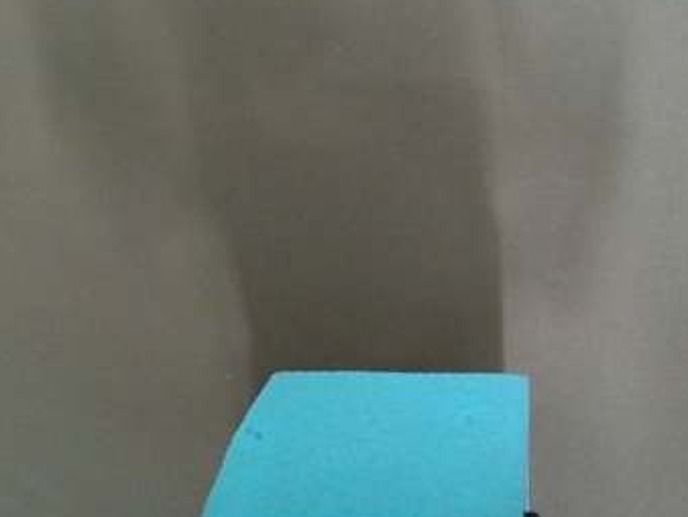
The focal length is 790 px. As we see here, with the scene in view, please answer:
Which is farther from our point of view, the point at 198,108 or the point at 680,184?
the point at 198,108

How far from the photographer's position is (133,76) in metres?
0.215

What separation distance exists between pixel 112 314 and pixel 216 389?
3.8cm

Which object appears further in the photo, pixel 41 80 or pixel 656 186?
pixel 41 80

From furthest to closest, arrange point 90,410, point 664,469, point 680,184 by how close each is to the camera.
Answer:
point 90,410 > point 664,469 > point 680,184

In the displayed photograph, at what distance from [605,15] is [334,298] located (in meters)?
0.099

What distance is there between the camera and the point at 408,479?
13.4cm

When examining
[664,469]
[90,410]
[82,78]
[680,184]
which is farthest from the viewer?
[90,410]

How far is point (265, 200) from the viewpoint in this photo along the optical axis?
214 mm

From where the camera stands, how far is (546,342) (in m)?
0.200

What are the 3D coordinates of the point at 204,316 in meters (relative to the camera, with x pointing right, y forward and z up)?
(-0.039, 0.231, -0.017)

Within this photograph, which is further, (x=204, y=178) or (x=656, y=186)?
(x=204, y=178)

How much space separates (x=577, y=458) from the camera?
8.16 inches

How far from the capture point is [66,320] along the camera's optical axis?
24.7 cm

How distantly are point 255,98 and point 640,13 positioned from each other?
0.314 feet

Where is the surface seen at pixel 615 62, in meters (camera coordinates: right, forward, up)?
(0.062, 0.175, 0.045)

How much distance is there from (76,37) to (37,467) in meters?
0.141

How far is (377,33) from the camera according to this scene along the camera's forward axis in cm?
19.0

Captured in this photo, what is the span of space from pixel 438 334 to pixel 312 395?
0.191 ft

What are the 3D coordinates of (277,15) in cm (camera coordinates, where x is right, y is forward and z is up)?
(-1.6, 19.7, 5.9)

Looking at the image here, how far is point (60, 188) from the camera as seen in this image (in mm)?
233

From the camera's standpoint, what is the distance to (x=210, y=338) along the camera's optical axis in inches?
9.16

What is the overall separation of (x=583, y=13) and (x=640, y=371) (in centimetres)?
8.9
